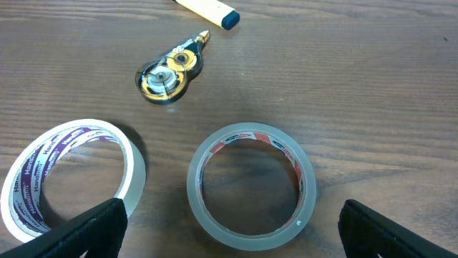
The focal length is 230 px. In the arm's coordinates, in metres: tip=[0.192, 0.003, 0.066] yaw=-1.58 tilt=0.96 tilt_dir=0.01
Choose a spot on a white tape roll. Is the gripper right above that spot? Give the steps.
White tape roll: pixel (79, 132)
Spot straight below the gripper: (231, 228)
Error right in the picture: about -0.125 m
Error up in the picture: about 0.072 m
Picture right, in the arm's axes = (cos(yaw), sin(yaw)) = (cos(-1.58), sin(-1.58)) = (-0.009, -1.000)
Picture up, in the arm's axes = (-sin(yaw), cos(yaw)) = (1.000, -0.009)
Move = error right * picture right + error up * picture up = -0.125 * (-0.009, -1.000) + 0.072 * (1.000, -0.009) = (0.073, 0.124) m
New position = tip + move = (0.192, 0.003) + (0.073, 0.124) = (0.265, 0.127) m
Distance to move = sqrt(0.073^2 + 0.124^2) = 0.144 m
Lined up (within 0.02 m)? 0.144 >= 0.02, so no
